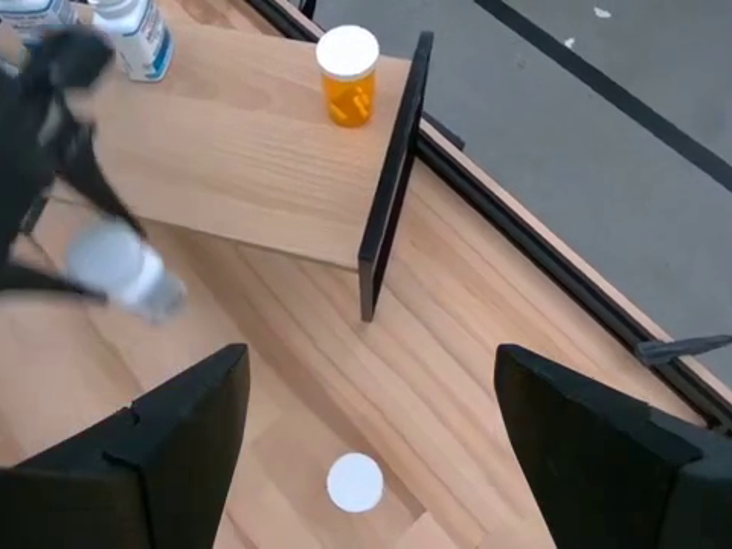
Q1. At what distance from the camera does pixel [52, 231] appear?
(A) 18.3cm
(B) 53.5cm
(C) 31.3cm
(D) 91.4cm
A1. (B)

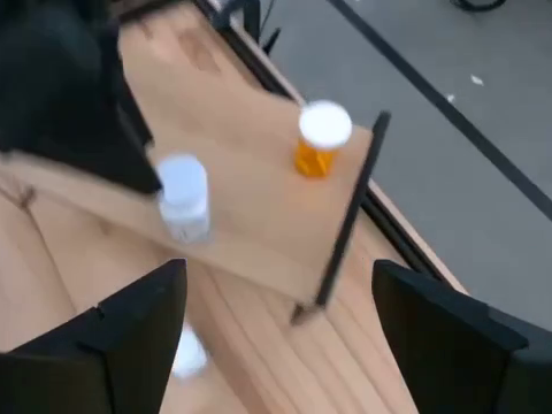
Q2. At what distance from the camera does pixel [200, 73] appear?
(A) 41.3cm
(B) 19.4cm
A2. (A)

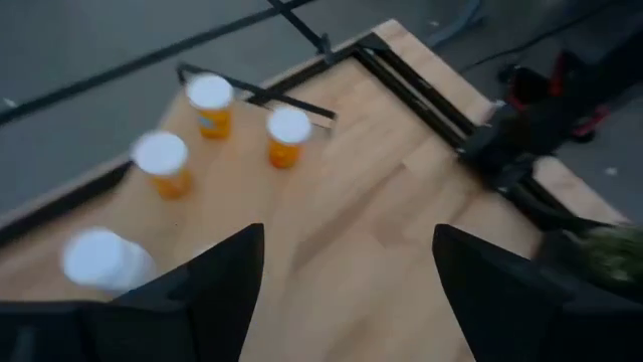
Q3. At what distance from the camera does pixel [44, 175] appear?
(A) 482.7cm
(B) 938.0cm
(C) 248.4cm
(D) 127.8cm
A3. (D)

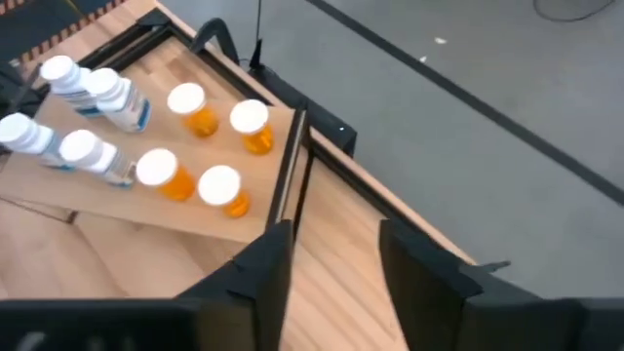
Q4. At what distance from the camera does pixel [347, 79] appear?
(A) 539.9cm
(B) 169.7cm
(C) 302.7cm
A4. (B)

